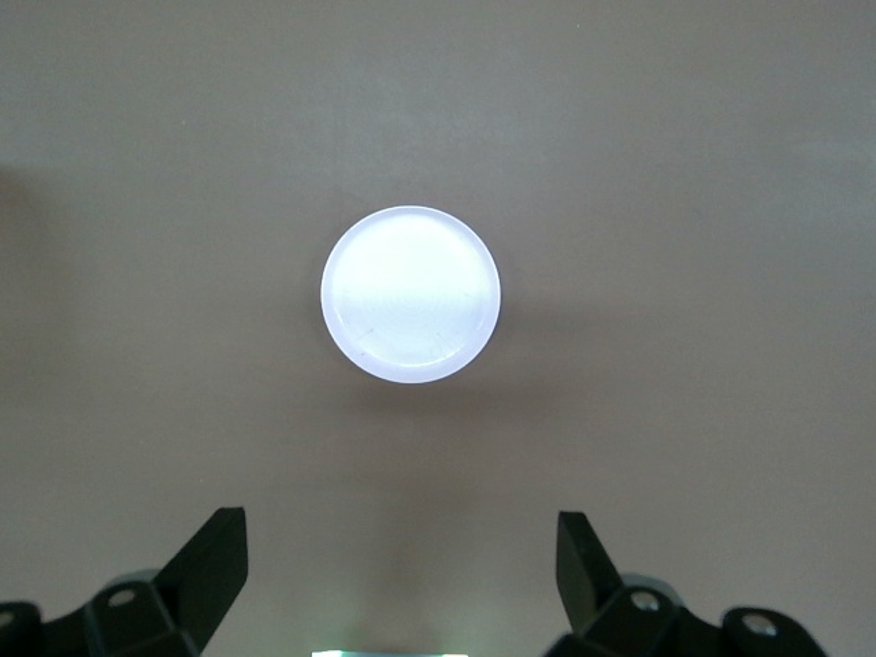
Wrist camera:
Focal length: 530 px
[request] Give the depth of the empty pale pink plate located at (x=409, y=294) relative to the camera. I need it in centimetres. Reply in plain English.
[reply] It's roughly 55.2 centimeters from the lens.
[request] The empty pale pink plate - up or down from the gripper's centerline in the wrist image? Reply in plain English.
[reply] Up, in its own frame.
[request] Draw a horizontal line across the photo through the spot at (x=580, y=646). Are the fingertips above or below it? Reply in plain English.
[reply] In the photo, the fingertips are above the spot at (x=580, y=646).
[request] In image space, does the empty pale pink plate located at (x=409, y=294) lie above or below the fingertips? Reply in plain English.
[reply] In the photo, the empty pale pink plate located at (x=409, y=294) is above the fingertips.
